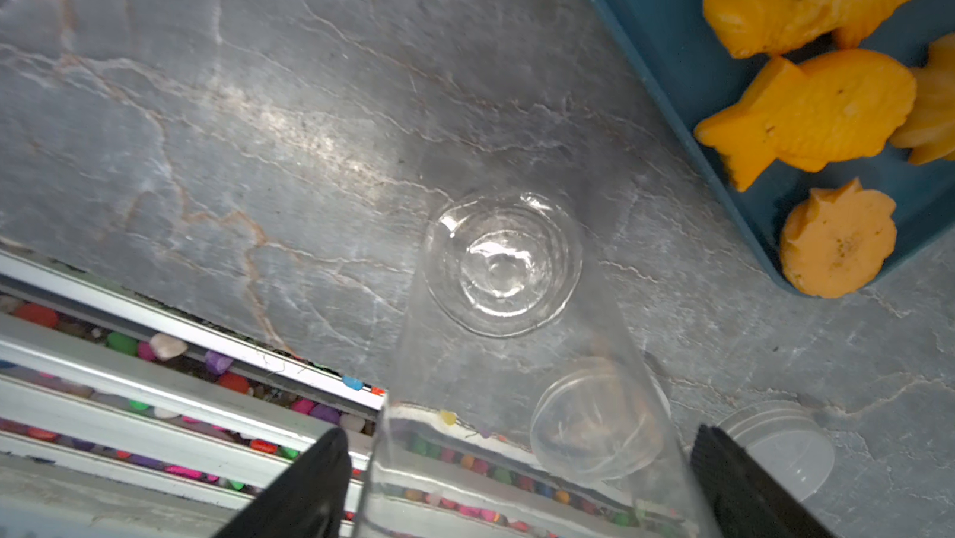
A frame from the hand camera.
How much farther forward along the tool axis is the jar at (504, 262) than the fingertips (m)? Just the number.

0.068

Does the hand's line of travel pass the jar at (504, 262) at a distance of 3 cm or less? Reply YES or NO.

YES

